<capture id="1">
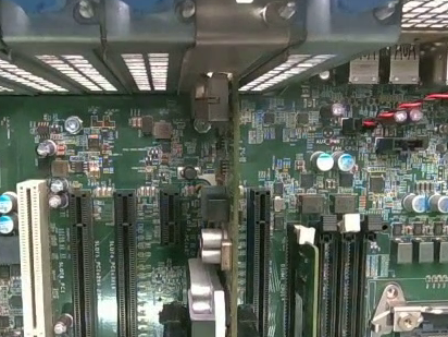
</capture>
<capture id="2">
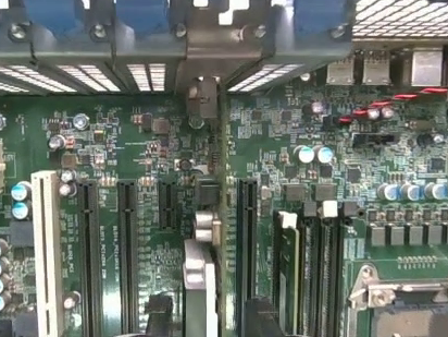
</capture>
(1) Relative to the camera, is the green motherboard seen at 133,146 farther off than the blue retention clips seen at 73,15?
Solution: yes
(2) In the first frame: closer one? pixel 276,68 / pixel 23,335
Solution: pixel 276,68
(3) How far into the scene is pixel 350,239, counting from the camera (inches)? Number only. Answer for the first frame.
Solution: 7.8
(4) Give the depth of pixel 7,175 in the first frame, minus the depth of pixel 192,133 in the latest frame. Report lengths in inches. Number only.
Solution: -1.3
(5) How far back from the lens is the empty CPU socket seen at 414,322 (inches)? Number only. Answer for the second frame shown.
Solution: 9.5
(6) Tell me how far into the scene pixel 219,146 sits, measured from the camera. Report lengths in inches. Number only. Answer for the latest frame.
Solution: 8.4
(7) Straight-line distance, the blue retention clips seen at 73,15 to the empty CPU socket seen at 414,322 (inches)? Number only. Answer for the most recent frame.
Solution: 9.2
